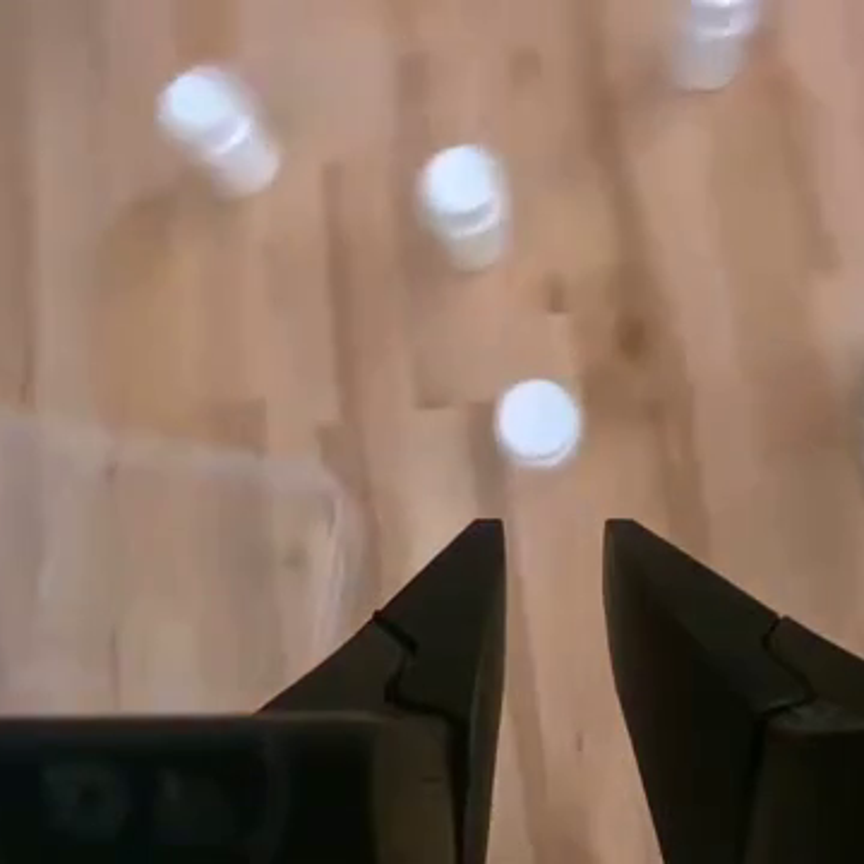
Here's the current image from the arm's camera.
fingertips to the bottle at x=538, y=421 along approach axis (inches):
11.0
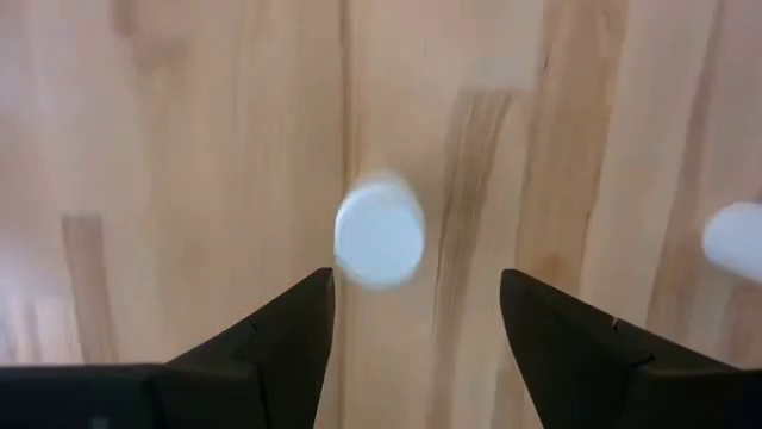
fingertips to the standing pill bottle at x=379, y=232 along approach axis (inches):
3.7
